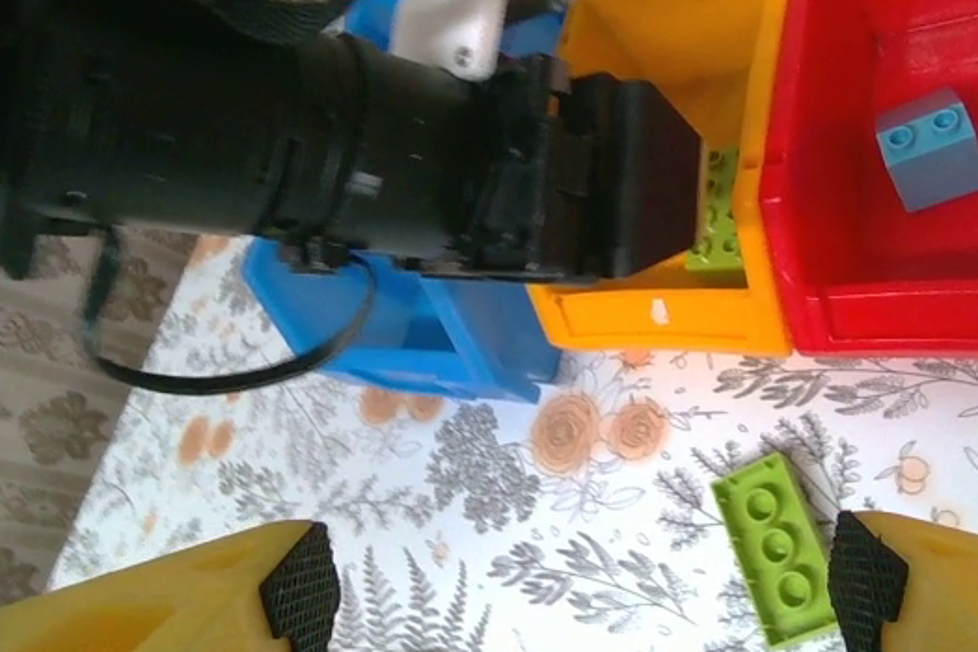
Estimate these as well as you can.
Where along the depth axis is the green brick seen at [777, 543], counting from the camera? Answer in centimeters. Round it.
~27cm
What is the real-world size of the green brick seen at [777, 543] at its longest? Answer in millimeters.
~63mm
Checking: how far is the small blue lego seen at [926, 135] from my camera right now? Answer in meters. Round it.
~0.27m
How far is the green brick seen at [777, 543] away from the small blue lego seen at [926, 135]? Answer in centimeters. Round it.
~16cm
